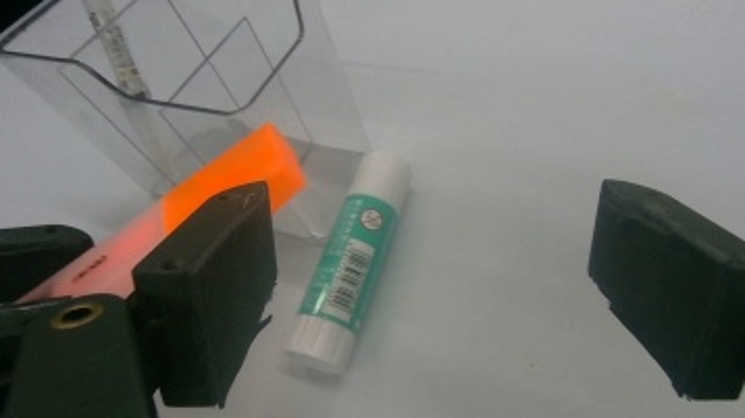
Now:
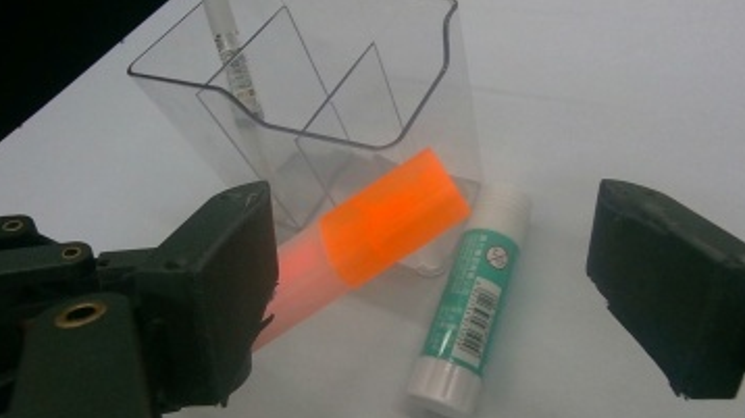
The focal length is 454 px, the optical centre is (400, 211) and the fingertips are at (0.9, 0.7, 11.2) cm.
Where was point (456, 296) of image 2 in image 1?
[331, 257]
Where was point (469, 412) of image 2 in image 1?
[341, 366]
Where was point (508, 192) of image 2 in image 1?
[387, 160]
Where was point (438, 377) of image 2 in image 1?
[309, 333]
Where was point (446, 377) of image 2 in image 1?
[316, 332]
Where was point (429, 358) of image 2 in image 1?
[303, 316]
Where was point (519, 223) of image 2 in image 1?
[396, 188]
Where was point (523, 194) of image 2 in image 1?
[401, 161]
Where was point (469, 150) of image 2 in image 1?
[345, 121]
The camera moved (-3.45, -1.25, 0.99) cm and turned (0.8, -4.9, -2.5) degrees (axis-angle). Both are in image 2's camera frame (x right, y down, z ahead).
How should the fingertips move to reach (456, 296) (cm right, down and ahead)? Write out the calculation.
Match in image 1: (331, 257)
Lens distortion: small
Corrected for the turn = (331, 257) rotated by (-0.8, 4.9, 2.5) degrees = (368, 261)
Parallax in x = 368 − 456 = -88 px
Pixels from centre = 368 − 400 = -32 px
Depth = (focal length × move right − pixels from centre × move ahead) / parallax = (454 × (-3.45) − (-32) × 0.99) / (-88) = (-1566.3 − (-31.68)) / (-88) = -1534.62 / (-88) = 17.4 cm
Right of the camera = (x − centre x) × depth / focal length = (456 − 400) × 17.4 / 454 = 2.1 cm
Down from the camera = (y − centre y) × depth / focal length = (296 − 211) × 17.4 / 454 = 3.3 cm
Offset = (right, down, depth) − fingertips = (2.1, 3.3, 17.4) − (0.9, 0.7, 11.2) = (1.2, 2.6, 6.2) cm
Would closing now pinch that exact spot? no
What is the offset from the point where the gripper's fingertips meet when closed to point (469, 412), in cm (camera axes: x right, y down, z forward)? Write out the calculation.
Match in image 1: (341, 366)
Lens distortion: small
Corrected for the turn = (341, 366) rotated by (-0.8, 4.9, 2.5) degrees = (373, 370)
Parallax in x = 373 − 469 = -96 px
Pixels from centre = 373 − 400 = -27 px
Depth = (focal length × move right − pixels from centre × move ahead) / parallax = (454 × (-3.45) − (-27) × 0.99) / (-96) = (-1566.3 − (-26.73)) / (-96) = -1539.57 / (-96) = 16.0 cm
Right of the camera = (x − centre x) × depth / focal length = (469 − 400) × 16.0 / 454 = 2.4 cm
Down from the camera = (y − centre y) × depth / focal length = (412 − 211) × 16.0 / 454 = 7.1 cm
Offset = (right, down, depth) − fingertips = (2.4, 7.1, 16.0) − (0.9, 0.7, 11.2) = (1.5, 6.4, 4.8) cm
Would closing now pinch that exact spot? no
